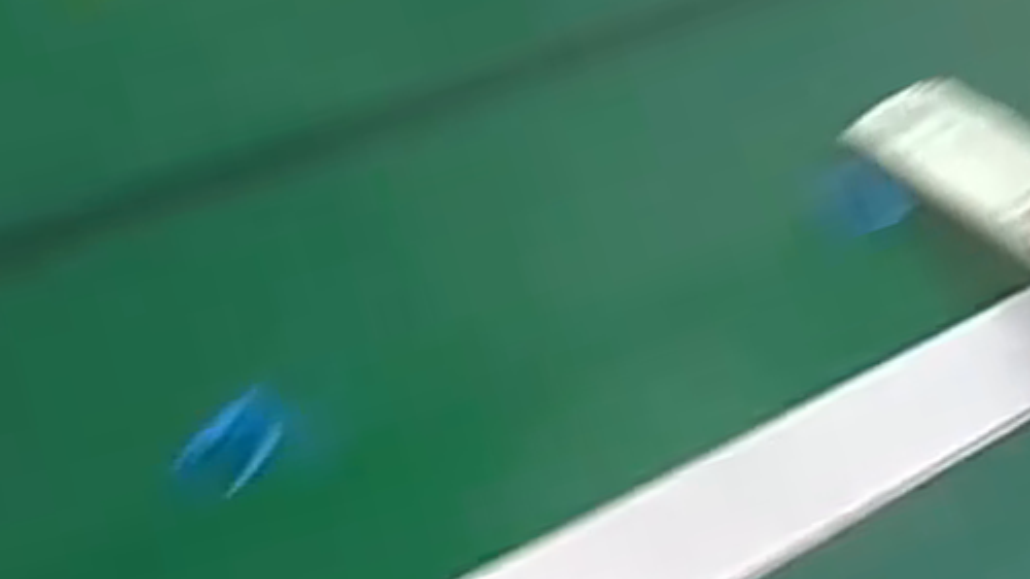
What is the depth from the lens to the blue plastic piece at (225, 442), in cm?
46.9
